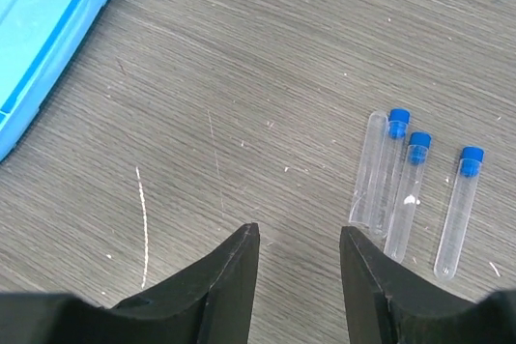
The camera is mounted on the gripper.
In this image, the blue tray seen at (48, 30) sits on the gripper's left.
Looking down the gripper's axis, the fingertips are behind the blue tray seen at (48, 30) by 179 mm.
